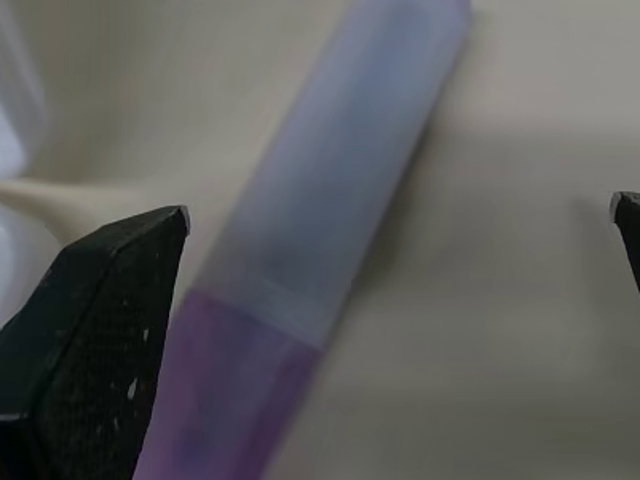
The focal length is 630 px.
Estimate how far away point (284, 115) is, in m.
0.141
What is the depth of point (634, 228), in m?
0.097
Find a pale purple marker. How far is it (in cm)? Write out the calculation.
Pixel: (320, 247)
Edges: (227, 220), (351, 282)
Apparent size = √((351 − 227)² + (282 − 220)²) = 139 px
Real size ≈ 2.8 cm
Distance = focal length × real size / apparent size = 630 × 2.8 / 139 = 12.7 cm
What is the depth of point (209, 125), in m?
0.141
